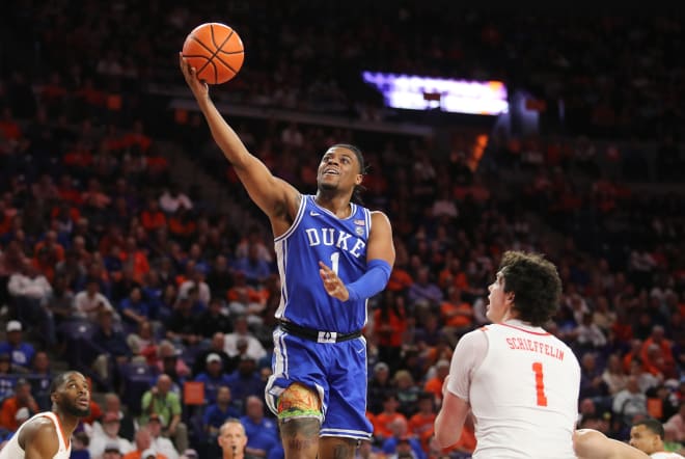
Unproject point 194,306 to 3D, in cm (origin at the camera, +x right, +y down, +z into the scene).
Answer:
(-210, 110, 1388)

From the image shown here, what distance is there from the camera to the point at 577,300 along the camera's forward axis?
17016 millimetres

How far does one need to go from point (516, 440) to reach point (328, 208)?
6.61ft

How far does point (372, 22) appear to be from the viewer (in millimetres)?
25672

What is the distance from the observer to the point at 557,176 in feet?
73.8

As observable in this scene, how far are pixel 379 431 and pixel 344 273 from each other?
24.1 feet

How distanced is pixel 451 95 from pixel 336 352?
19813 mm

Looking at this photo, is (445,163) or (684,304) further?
(445,163)

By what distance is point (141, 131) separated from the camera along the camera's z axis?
18.5 m

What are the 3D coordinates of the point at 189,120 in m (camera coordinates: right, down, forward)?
(-3.16, -2.24, 20.11)

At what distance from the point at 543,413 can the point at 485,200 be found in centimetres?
1689

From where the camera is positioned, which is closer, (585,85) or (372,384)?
(372,384)

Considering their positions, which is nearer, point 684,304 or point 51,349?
point 51,349

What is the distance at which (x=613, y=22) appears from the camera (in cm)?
2762

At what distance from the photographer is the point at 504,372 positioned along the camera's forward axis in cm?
404

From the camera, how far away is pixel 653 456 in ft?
20.6

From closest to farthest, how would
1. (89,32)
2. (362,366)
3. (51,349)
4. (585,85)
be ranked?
(362,366) → (51,349) → (89,32) → (585,85)

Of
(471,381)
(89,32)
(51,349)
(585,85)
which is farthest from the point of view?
(585,85)

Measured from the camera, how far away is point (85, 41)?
20.0 metres

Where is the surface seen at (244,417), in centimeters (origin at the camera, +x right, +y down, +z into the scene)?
(-118, 226, 1171)

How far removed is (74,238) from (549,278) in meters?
11.0

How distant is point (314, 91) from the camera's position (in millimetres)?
22047

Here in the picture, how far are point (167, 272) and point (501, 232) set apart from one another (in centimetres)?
768
